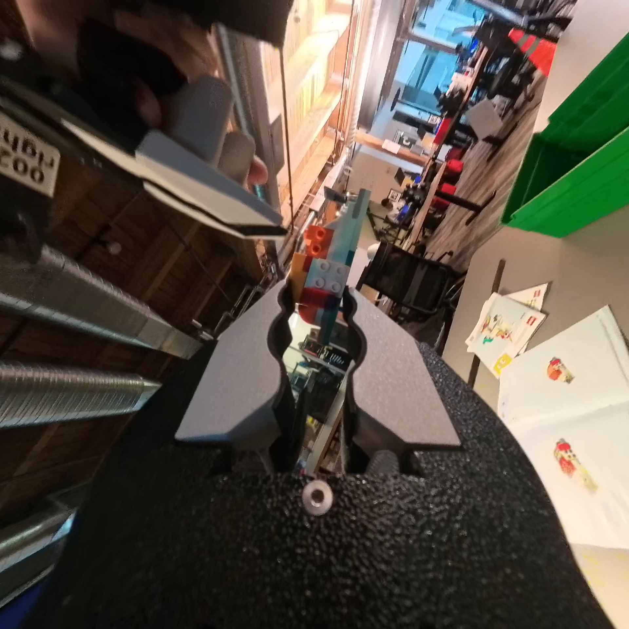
(1) Which of point (151,381) or point (347,16) is the shorter distance from the camera? Answer in a sentence.
Solution: Point (151,381) is nearer the lens.
(2) Of the two, point (9,390) and point (279,85), which one is farther back? Tell me briefly.
Solution: Farther: point (279,85)
(3) Say the depth of point (495,230). Report lengths in meters. Answer in a sentence.
Solution: It's 2.66 metres away.
(4) Depth reading at point (2,389) in meters? Tell me briefly.
Solution: Somewhere near 1.61 metres.
(5) Let me know the depth of point (572,409). Report lengths in meters. Tell me briefly.
Solution: Somewhere near 0.31 metres.
(6) Any idea how far point (347,16) is from point (279,85) in meters? Answer in a sentence.
Solution: The distance is about 2.16 metres.
(7) Let me check the distance from point (151,381) to point (9,390). Report lengths in meters. Tell me briefly.
Solution: About 1.60 metres.
